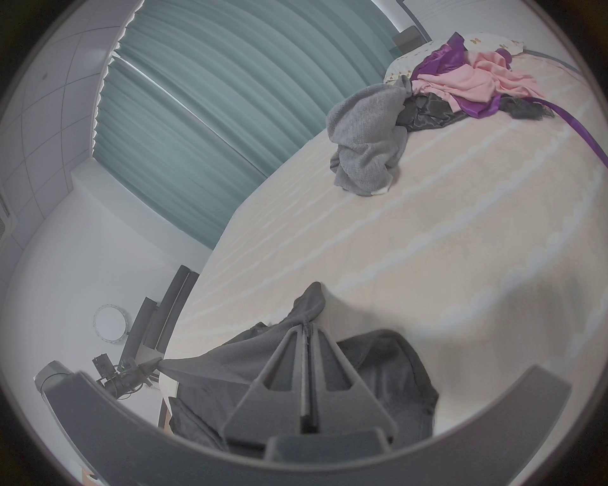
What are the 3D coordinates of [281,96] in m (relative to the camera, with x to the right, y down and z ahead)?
(-0.173, -1.178, 1.041)

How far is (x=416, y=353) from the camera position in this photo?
94 millimetres

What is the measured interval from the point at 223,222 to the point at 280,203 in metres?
1.865

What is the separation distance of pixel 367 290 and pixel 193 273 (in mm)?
2617

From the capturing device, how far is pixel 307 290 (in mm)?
208

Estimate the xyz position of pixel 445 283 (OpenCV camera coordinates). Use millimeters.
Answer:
(118, 34, 109)

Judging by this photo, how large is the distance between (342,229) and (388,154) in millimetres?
138

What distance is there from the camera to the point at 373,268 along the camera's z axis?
169 millimetres

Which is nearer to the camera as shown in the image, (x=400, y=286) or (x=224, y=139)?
(x=400, y=286)

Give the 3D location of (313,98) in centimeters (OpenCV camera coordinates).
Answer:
(7.6, -115.4, 105.0)

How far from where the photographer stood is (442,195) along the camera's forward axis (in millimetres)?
150

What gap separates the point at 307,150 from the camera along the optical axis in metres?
0.823

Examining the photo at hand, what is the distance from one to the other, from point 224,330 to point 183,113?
185.5 cm

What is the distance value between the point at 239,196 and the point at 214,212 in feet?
1.610

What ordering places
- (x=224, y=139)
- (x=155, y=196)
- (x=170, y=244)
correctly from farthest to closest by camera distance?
(x=170, y=244) → (x=155, y=196) → (x=224, y=139)

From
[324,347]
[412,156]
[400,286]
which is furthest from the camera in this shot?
[412,156]

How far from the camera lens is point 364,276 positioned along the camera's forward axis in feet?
0.563

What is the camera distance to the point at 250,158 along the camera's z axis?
145.0 cm

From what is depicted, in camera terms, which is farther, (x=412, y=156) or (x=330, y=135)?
(x=330, y=135)

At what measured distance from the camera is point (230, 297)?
0.387 metres

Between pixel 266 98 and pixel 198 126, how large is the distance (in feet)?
2.356

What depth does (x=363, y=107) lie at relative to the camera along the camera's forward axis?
0.710 ft

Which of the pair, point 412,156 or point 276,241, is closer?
point 412,156
